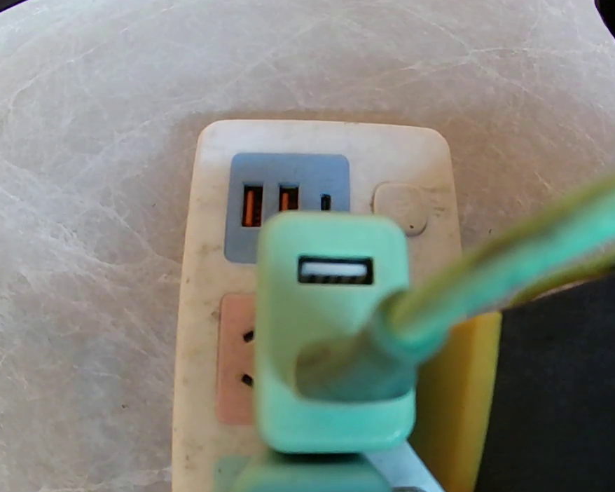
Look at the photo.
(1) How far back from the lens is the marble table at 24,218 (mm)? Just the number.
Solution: 159
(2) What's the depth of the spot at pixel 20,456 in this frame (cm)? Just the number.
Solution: 12.9
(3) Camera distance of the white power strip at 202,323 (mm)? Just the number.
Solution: 118
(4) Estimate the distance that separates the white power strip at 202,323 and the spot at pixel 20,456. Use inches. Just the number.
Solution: 3.6
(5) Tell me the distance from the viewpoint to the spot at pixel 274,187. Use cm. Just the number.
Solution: 12.7
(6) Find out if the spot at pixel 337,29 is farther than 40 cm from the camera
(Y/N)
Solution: N
